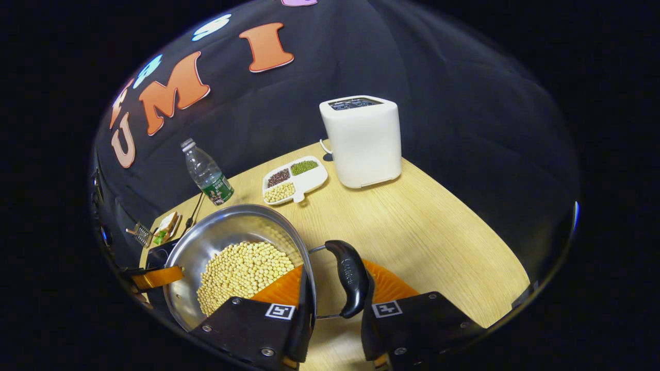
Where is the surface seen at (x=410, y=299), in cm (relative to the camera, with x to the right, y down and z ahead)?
(4.3, 6.8, 6.3)

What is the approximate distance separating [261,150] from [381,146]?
0.474 metres

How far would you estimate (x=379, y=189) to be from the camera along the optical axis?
0.937 ft

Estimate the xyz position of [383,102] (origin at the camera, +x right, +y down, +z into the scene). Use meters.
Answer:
(0.086, -0.160, 0.224)

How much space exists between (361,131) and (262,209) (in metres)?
0.179

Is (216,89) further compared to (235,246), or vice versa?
(216,89)

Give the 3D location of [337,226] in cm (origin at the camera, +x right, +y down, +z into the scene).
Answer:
(1.1, 6.4, 24.7)

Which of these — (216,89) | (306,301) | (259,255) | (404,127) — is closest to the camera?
(306,301)

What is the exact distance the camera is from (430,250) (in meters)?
0.173

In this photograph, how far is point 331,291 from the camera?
0.165 meters

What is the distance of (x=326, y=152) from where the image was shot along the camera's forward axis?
0.448 meters

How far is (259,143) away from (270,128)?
76 mm

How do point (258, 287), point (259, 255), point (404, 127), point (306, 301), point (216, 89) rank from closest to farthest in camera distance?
point (306, 301) → point (258, 287) → point (259, 255) → point (216, 89) → point (404, 127)

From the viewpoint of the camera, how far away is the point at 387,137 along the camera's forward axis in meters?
0.226

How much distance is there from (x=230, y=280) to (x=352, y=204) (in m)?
0.241

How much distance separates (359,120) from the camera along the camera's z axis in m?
0.208

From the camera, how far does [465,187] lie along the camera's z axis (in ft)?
1.681

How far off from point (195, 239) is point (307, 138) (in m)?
0.524

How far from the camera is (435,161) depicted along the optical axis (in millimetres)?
589

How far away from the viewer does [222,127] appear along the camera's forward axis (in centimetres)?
44.4

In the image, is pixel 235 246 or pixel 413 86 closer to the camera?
pixel 235 246

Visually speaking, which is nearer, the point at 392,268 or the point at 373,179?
the point at 392,268

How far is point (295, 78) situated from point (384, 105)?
1.338 ft
